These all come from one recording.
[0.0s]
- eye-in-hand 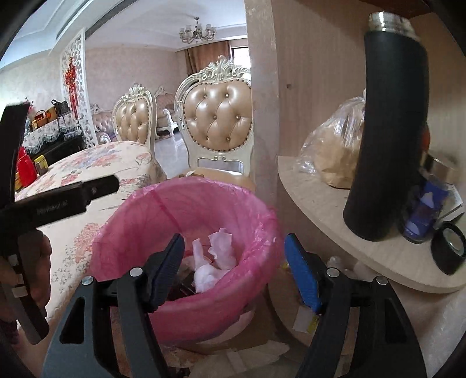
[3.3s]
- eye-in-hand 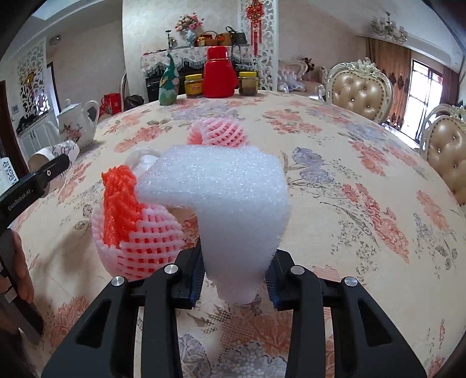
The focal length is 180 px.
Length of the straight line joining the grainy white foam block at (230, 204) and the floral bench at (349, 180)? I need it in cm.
26.0 cm
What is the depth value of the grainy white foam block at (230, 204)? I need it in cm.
6.4 cm
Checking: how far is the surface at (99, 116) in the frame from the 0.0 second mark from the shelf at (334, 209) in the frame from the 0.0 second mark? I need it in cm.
378.7 cm
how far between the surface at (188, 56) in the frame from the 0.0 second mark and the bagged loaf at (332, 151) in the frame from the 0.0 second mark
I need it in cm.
614.3 cm
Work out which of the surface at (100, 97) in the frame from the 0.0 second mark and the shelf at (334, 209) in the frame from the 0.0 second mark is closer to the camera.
the shelf at (334, 209) in the frame from the 0.0 second mark
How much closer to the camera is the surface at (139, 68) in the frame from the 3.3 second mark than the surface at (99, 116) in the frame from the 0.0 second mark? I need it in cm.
67.6 cm
